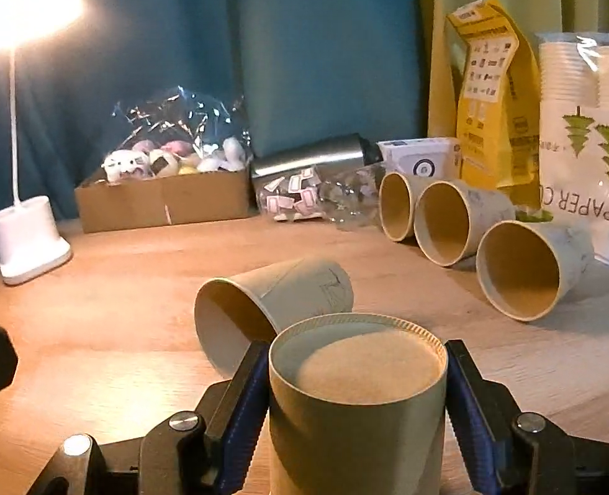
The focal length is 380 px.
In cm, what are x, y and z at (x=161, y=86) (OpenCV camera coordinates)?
(-22.1, -23.8, 51.2)

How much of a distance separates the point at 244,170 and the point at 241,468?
42.5 centimetres

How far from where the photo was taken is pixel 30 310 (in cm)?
31.1

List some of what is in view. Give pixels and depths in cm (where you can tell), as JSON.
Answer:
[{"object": "lit desk lamp", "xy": [26, 238]}, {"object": "tan paper cup", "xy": [356, 457], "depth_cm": 8.7}, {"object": "wooden table", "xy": [114, 312], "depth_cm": 30.5}, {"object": "cardboard box", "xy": [164, 197], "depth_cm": 47.7}, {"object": "paper-cup pack", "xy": [600, 139], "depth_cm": 25.9}, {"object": "steel flask", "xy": [308, 161], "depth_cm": 47.9}]

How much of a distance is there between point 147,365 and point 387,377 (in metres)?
0.196

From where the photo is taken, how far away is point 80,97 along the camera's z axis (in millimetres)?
509

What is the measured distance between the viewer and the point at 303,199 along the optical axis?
0.437m

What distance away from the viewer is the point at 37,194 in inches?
20.74

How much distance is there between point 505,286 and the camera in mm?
260

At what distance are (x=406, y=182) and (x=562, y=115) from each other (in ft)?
0.571

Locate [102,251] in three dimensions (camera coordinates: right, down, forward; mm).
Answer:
(-253, 5, 429)

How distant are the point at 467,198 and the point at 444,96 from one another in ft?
0.884

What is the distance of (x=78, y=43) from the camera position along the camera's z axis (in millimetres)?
468

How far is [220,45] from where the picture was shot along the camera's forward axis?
0.515 meters

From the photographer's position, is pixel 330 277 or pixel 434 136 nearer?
pixel 330 277

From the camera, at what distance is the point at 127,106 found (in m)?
0.505

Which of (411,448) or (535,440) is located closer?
(535,440)

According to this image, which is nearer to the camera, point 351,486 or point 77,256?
point 351,486
